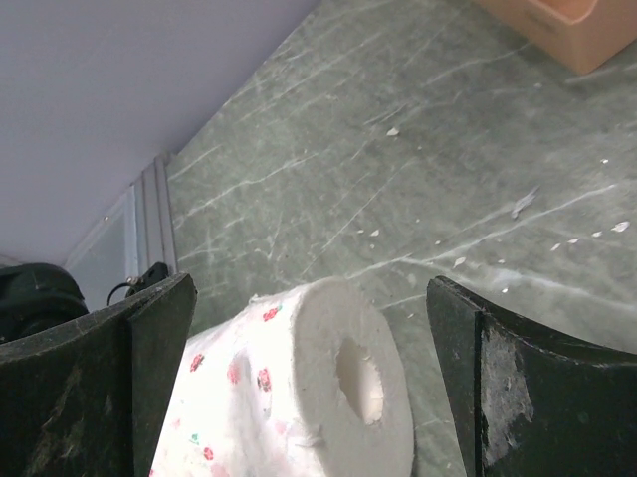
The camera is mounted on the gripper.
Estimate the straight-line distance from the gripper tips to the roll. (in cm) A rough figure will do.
Distance from the claw tips to the roll is estimated at 5 cm.
